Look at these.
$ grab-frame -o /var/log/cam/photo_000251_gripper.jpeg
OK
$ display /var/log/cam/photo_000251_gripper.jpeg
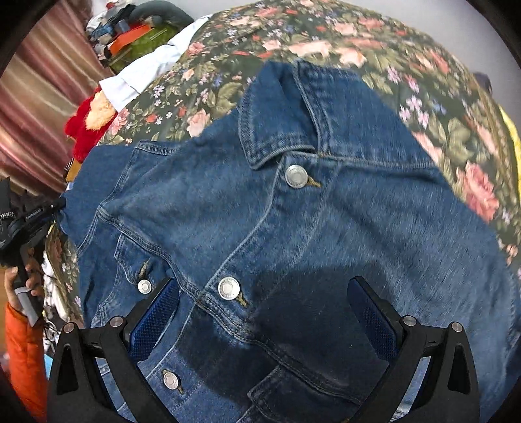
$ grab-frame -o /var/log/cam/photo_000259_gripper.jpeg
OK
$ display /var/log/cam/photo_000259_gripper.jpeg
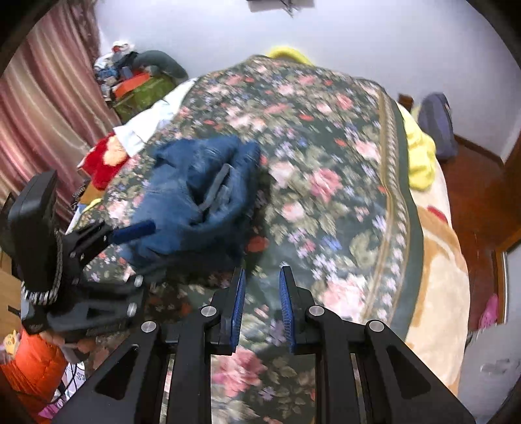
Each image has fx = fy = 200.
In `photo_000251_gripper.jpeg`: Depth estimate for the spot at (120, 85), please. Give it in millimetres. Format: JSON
{"estimate_mm": 347}
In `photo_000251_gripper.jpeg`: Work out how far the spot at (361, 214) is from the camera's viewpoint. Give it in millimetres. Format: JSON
{"estimate_mm": 118}
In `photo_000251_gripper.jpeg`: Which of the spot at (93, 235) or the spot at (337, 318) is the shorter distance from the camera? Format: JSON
{"estimate": "spot at (337, 318)"}
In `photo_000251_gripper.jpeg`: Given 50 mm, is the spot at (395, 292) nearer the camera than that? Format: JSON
{"estimate": false}
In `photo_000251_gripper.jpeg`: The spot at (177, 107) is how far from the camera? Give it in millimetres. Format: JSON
{"estimate_mm": 260}
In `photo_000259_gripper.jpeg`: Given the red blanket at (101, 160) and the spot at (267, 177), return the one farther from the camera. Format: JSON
{"estimate": "red blanket at (101, 160)"}
